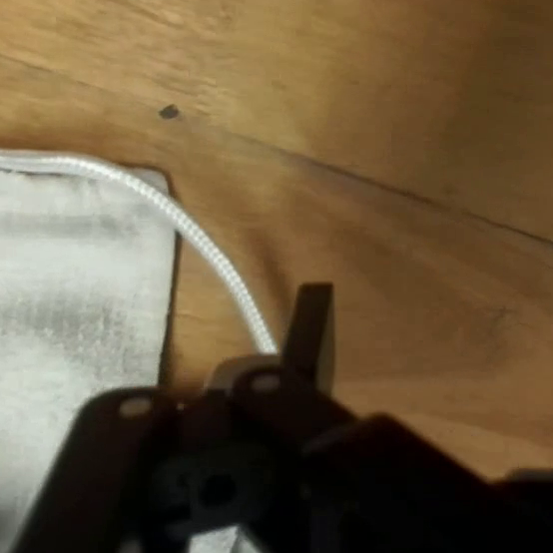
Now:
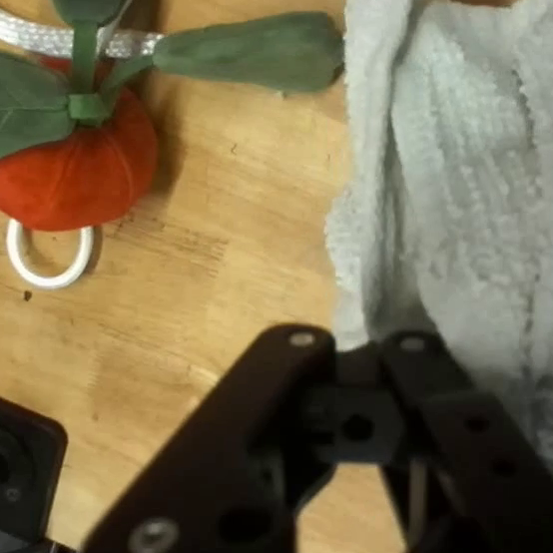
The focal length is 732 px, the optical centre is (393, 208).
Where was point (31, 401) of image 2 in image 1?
out of view
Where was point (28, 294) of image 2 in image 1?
out of view
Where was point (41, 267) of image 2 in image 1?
out of view
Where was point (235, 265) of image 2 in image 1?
out of view
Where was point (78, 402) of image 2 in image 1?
out of view
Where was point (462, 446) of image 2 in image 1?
on the gripper
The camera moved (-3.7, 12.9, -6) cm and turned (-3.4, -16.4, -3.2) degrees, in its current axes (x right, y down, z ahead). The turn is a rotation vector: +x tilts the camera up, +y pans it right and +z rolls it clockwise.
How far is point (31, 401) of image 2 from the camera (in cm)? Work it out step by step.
Same point in image 1: out of view, so can't triangulate
Depth ≈ 42.9 cm
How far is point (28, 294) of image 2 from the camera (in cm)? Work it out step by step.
Same point in image 1: out of view, so can't triangulate
Depth ≈ 40.8 cm
